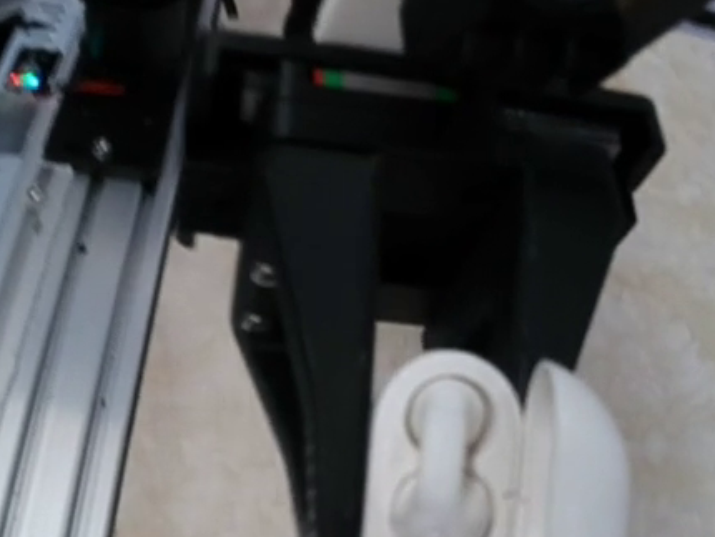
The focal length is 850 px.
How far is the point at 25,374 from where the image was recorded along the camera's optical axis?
390 millimetres

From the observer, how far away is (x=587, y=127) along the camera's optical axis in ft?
0.566

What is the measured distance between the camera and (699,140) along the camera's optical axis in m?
0.620

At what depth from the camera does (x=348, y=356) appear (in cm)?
14.0

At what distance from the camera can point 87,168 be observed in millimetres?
466

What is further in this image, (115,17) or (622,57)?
(115,17)

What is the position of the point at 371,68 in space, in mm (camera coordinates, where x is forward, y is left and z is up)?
(160, -3, 38)

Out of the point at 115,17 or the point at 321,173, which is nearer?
the point at 321,173

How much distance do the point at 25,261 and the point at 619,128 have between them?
13.41 inches

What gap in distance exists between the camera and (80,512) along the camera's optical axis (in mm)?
359

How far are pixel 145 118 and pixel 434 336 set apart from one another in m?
0.344

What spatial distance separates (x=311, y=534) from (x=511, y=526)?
3.3 centimetres

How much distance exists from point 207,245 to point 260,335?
0.291 meters

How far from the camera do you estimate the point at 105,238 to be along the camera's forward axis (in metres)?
0.448

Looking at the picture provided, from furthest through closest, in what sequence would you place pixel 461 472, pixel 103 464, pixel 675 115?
pixel 675 115, pixel 103 464, pixel 461 472

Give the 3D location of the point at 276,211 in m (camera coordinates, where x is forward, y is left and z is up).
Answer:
(0.143, 0.014, 0.010)

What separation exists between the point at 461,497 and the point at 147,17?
41.2cm

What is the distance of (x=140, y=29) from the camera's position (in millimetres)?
472

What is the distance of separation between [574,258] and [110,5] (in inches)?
14.93

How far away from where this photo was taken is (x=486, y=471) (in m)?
0.129

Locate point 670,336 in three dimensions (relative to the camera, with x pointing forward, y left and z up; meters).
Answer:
(0.497, -0.189, -0.041)

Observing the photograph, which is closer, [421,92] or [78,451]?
[421,92]

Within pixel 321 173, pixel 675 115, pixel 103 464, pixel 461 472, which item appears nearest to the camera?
pixel 461 472
